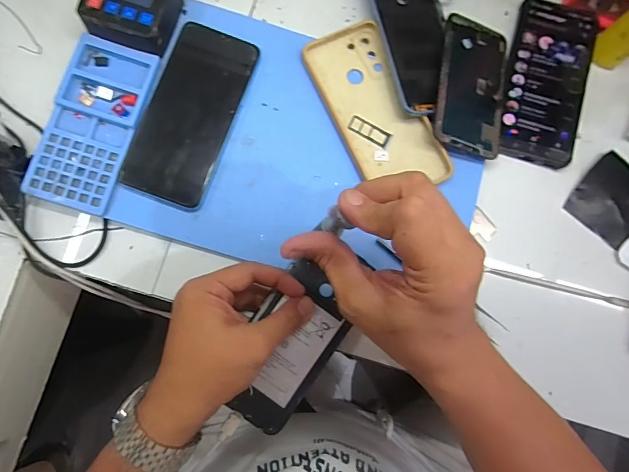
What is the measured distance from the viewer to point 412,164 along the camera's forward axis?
369 mm

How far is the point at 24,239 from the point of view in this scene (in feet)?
1.05

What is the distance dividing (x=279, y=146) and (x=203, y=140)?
2.65 inches

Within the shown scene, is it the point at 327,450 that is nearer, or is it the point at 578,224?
the point at 327,450

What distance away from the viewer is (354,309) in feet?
0.79

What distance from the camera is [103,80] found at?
0.35 m

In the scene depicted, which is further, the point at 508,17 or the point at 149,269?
the point at 508,17

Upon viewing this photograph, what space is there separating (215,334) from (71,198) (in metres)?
0.18

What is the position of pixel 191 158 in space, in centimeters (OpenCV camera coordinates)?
(-10.9, -6.7, 34.4)

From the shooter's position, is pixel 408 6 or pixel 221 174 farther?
pixel 408 6

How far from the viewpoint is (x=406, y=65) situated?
377 millimetres

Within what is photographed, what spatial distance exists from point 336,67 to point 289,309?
0.758 feet

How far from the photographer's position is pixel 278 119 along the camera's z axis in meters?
0.37

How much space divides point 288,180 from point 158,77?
14.7 cm

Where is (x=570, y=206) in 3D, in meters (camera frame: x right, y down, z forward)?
(0.245, -0.027, 0.393)

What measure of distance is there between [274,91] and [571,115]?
29.0cm

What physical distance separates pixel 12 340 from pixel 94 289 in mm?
83

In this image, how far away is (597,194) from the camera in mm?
394

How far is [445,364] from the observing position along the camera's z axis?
0.24 metres

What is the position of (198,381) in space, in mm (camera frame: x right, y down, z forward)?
(-79, 98, 259)

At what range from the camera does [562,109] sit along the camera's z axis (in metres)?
0.40
